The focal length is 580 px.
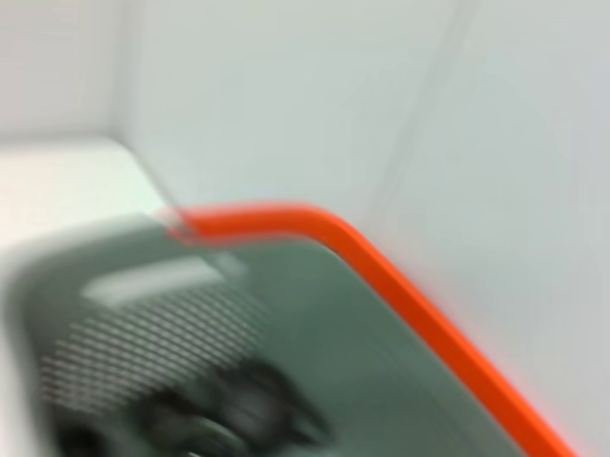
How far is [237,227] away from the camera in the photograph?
0.420m

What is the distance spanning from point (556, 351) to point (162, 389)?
30.2cm

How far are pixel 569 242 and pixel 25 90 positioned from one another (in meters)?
0.588

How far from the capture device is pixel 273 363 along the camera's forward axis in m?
0.520

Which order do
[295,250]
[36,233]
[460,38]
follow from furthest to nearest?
1. [36,233]
2. [295,250]
3. [460,38]

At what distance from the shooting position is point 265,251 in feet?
1.457

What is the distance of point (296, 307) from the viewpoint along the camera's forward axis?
49.1cm

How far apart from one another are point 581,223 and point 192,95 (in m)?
0.452

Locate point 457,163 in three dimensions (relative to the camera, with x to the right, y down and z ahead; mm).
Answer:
(97, -45, 383)

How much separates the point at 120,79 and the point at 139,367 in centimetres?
40.1

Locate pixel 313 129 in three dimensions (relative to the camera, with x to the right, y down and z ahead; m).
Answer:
(0.002, -0.087, 0.493)

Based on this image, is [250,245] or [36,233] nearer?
[250,245]

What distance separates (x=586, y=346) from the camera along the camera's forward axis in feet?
1.112

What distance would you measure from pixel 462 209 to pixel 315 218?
0.119 m

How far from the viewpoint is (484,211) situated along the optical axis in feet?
1.225

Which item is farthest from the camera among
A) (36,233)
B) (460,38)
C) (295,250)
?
(36,233)

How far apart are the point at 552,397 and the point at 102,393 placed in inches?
12.54

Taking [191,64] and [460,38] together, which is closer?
[460,38]

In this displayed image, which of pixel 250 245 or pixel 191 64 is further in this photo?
pixel 191 64

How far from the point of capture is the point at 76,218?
0.646 metres

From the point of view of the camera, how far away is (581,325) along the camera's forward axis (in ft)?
1.111

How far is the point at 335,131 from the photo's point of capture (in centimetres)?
47.1

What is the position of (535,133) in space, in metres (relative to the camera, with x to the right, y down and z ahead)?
(0.129, -0.057, 0.335)
